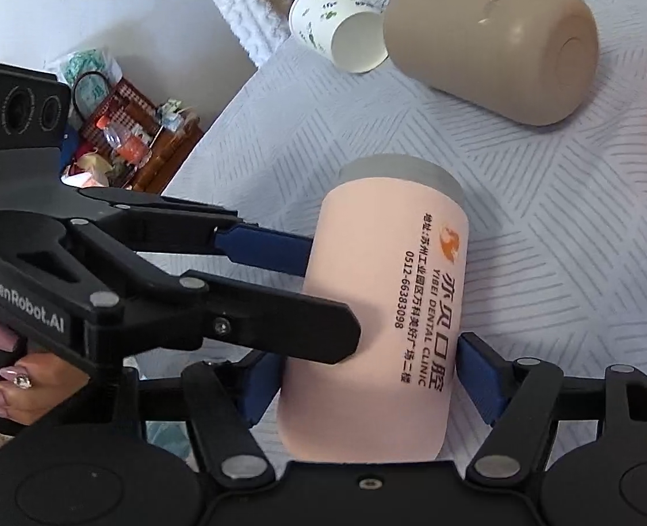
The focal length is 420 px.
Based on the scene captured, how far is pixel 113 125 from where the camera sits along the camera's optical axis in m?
1.043

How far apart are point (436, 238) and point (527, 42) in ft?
0.329

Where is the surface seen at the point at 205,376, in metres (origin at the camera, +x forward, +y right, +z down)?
(0.095, -0.028, 0.026)

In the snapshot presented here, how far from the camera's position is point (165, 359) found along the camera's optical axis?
0.274 m

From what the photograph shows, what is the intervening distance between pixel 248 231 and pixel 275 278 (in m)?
0.060

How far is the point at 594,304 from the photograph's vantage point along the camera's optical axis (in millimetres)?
143

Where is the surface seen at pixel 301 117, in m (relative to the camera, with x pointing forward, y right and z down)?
(0.331, -0.019, -0.116)

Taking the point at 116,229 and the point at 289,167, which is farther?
the point at 289,167

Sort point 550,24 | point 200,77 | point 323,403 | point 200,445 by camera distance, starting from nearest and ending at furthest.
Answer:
1. point 200,445
2. point 323,403
3. point 550,24
4. point 200,77

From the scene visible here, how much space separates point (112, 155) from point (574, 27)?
1173mm

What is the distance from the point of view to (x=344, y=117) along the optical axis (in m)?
0.296

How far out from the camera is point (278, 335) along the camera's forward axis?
112mm

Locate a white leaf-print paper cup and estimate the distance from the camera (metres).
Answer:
(336,23), 0.278 metres

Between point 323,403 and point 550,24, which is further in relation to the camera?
point 550,24

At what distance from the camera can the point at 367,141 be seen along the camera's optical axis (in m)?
0.267

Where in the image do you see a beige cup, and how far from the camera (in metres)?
[497,46], 0.158 metres

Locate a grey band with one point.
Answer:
(404, 170)

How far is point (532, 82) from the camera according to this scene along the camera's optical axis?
15.9 cm

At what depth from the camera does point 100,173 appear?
104.3 cm

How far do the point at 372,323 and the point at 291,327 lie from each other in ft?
0.077
